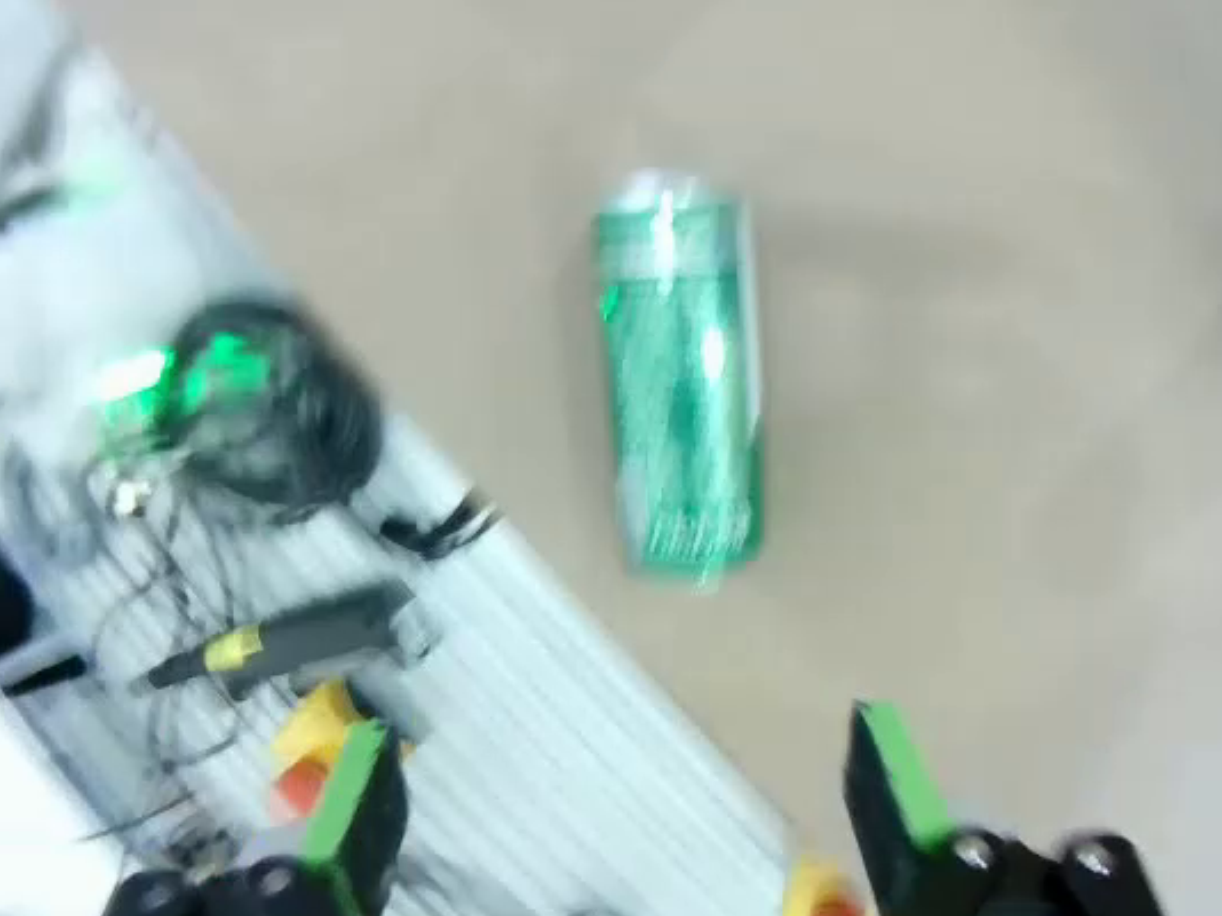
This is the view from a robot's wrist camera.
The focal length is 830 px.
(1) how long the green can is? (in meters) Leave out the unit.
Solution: 0.140
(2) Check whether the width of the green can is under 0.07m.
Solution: Yes
